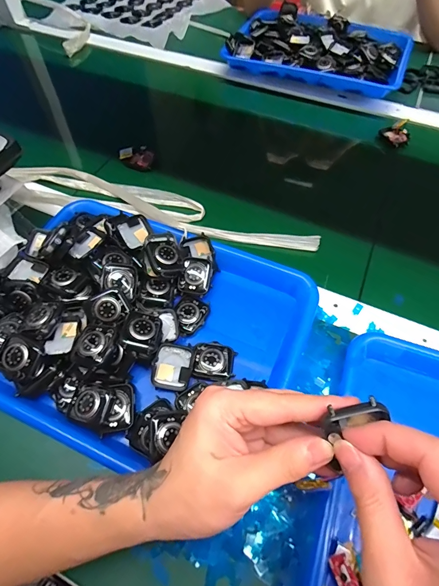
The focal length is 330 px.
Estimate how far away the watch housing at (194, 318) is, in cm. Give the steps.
Opposite edges: (189, 296), (189, 335)
Physical size ≈ 4.3 cm
Apparent size = 335 - 296 = 39 px
Depth = focal length · physical size / apparent size = 330 · 4.3 / 39 = 36.4 cm
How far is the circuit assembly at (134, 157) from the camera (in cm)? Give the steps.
Opposite edges: (118, 159), (154, 159)
Physical size ≈ 5.5 cm
Apparent size = 154 - 118 = 36 px
Depth = focal length · physical size / apparent size = 330 · 5.5 / 36 = 50.4 cm
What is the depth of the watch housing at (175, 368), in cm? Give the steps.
Opposite edges: (176, 345), (168, 390)
Physical size ≈ 4.6 cm
Apparent size = √((176 - 168)² + (390 - 345)²) = 46 px
Depth = focal length · physical size / apparent size = 330 · 4.6 / 46 = 33.0 cm
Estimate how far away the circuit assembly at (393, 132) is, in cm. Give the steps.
Opposite edges: (378, 134), (409, 134)
Physical size ≈ 5.1 cm
Apparent size = 409 - 378 = 31 px
Depth = focal length · physical size / apparent size = 330 · 5.1 / 31 = 54.3 cm
